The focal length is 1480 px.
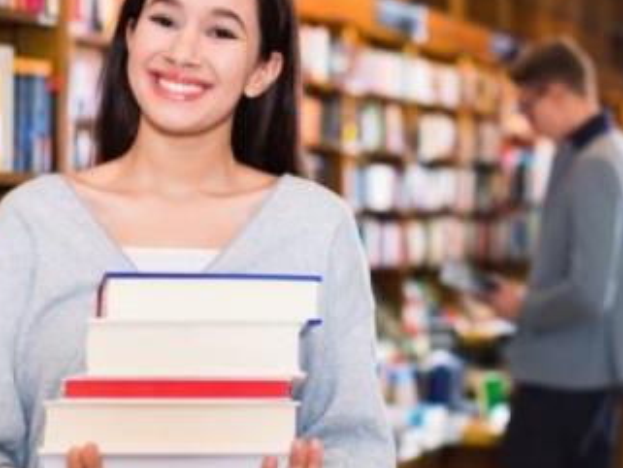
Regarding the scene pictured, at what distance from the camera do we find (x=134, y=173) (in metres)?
1.49

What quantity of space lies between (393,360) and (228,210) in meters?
3.91

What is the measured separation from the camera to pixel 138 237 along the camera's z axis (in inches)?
56.1

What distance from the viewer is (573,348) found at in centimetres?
380

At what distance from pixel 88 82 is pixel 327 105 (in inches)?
75.9

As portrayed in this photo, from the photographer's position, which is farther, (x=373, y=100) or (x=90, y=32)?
(x=373, y=100)

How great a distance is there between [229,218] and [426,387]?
364 centimetres

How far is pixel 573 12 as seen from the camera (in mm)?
10627

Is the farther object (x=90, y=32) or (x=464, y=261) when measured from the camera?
(x=464, y=261)

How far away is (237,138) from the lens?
5.21ft

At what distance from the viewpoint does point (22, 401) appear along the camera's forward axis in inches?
54.0

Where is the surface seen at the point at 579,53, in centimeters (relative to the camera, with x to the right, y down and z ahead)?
(73, -49, 402)

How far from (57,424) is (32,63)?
2042mm

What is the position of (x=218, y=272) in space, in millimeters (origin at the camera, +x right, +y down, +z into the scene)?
(-86, 36, 1371)

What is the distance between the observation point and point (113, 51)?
5.17 feet

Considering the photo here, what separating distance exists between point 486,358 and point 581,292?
2.96m

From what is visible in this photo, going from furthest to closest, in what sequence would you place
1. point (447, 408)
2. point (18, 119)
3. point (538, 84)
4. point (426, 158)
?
point (426, 158), point (447, 408), point (538, 84), point (18, 119)

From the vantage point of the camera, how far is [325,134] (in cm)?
684

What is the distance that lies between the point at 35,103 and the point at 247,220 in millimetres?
1772

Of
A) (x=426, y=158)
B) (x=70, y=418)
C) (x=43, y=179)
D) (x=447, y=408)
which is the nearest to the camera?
(x=70, y=418)

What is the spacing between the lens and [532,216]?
371 inches

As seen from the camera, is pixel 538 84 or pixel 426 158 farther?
pixel 426 158

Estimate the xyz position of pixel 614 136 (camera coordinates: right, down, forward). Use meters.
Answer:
(0.80, -0.26, 3.89)
